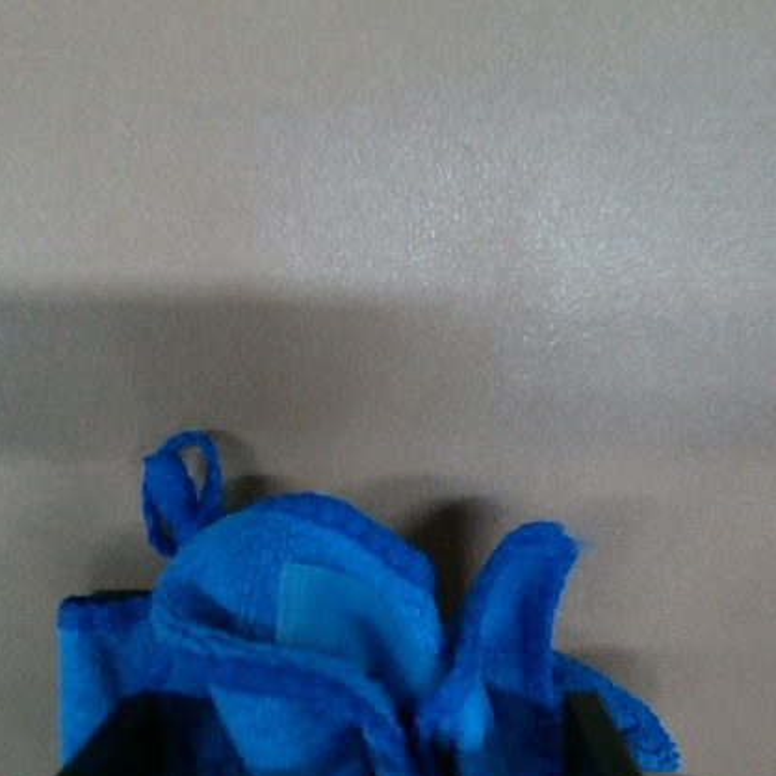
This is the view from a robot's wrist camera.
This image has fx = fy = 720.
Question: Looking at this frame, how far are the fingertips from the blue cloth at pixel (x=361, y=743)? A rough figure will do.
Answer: 0.04 meters

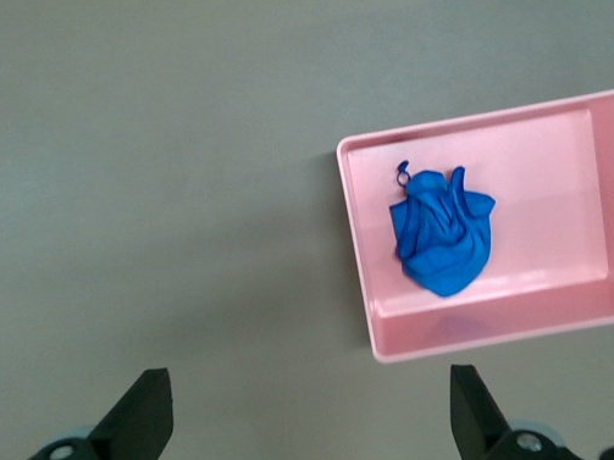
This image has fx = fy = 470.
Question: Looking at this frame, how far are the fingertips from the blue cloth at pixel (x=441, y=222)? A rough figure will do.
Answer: 0.40 meters

